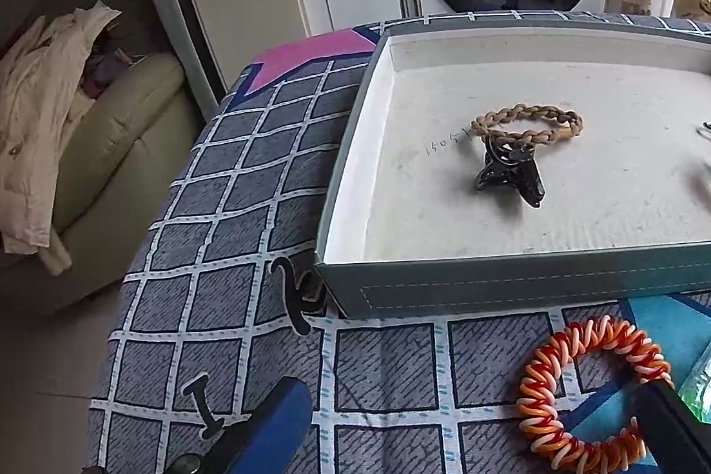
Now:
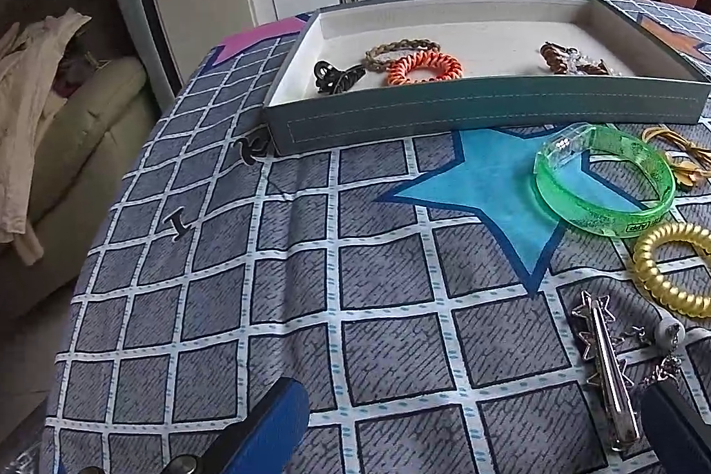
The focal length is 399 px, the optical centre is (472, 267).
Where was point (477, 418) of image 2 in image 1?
out of view
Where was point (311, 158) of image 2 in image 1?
[402, 335]
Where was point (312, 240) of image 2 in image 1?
out of view
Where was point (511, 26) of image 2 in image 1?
[642, 74]
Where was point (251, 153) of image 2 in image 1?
[302, 305]
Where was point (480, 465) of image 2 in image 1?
out of view
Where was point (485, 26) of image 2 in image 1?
[613, 72]
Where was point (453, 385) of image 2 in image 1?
out of view
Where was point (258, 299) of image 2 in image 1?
out of view
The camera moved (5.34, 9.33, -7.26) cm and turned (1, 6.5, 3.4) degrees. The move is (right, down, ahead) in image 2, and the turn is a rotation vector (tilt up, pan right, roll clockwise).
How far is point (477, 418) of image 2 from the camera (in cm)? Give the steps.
Match in image 1: out of view, so can't triangulate
Depth ≈ 12.8 cm
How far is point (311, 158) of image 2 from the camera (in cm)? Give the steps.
Match in image 1: (402, 335)
Lens distortion: too large to triangulate
Depth ≈ 21.2 cm
